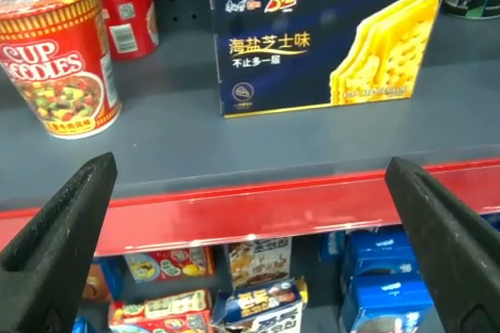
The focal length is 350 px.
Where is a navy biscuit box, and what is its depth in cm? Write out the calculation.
Position in the image: (319, 48)
Endpoints: (217, 53), (423, 53)
Size in pixels = 423 - 217 = 206 px
Physical size ~ 16.3 cm
Distance = focal length * physical size / size in pixels = 350 * 16.3 / 206 = 27.7 cm
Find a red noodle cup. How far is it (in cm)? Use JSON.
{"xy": [38, 26], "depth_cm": 22.1}
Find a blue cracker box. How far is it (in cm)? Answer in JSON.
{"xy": [388, 301], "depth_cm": 47.7}
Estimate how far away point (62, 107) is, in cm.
27.1
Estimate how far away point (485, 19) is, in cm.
40.1
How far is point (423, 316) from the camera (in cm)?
48.4
